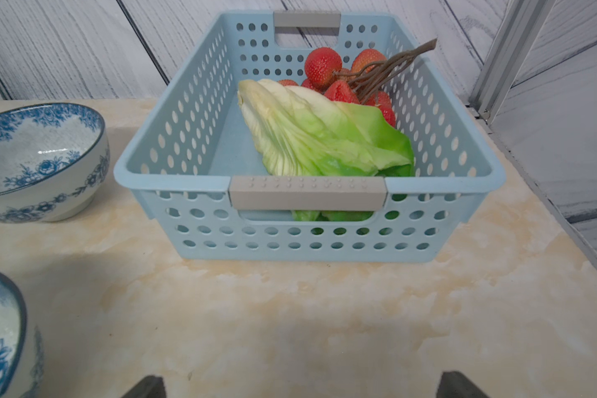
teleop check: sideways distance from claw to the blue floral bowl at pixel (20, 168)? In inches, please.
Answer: Left by 10.0 in
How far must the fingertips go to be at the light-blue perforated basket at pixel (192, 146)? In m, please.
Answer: 0.187 m
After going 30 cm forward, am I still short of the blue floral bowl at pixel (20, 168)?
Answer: No
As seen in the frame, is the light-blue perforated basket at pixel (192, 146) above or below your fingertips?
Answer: Above
